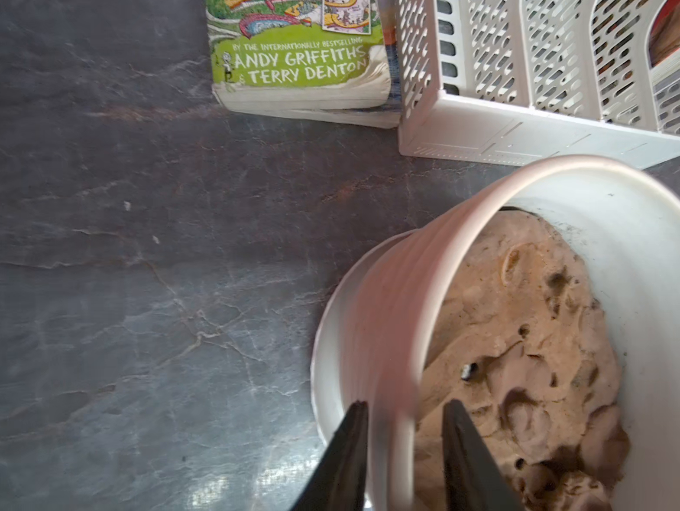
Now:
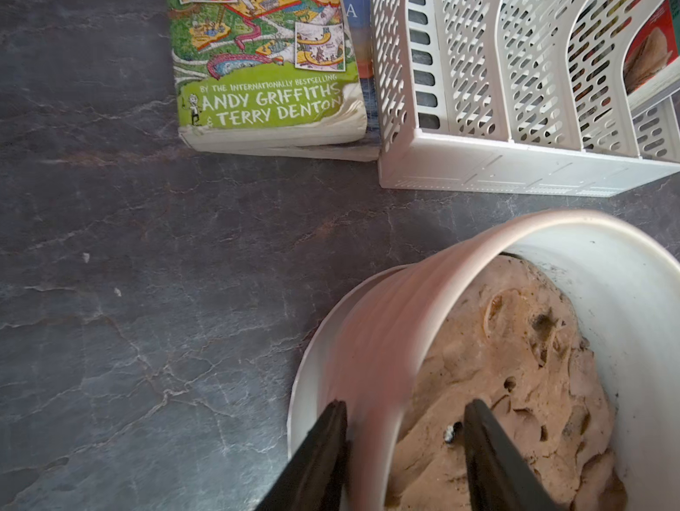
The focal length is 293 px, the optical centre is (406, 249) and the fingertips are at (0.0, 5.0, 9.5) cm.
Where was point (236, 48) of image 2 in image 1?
[266, 8]
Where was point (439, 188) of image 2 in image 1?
[457, 157]
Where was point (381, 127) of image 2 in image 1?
[403, 94]
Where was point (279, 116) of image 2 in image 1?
[306, 76]
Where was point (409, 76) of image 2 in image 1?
[435, 39]
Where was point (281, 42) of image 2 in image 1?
[309, 4]
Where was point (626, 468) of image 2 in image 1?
[631, 420]
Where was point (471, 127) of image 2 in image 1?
[491, 96]
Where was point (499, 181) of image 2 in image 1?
[516, 152]
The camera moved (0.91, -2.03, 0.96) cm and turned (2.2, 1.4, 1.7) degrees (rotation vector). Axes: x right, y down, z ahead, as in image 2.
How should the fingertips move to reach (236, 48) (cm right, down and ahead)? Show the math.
In image 1: (266, 8)
Lens distortion: small, but non-square pixels can throw off triangulation
Depth: about 21.6 cm
Right of the camera: about -12.6 cm
Down from the camera: about -14.0 cm
Offset = (right, down, depth) - fingertips = (-12.6, -14.0, 21.6) - (0.0, 5.0, 9.5) = (-12.6, -19.0, 12.1) cm
If I closed now, would that point be between the fingertips? no
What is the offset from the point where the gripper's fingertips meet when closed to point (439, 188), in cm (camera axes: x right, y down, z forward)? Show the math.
In image 1: (457, 157)
Lens distortion: small, but non-square pixels can throw off triangulation
Depth: about 29.5 cm
Right of the camera: about 3.4 cm
Down from the camera: about -5.8 cm
Offset = (right, down, depth) - fingertips = (3.4, -5.8, 29.5) - (0.0, 5.0, 9.5) = (3.4, -10.8, 20.0) cm
If I closed now, would that point be between the fingertips? no
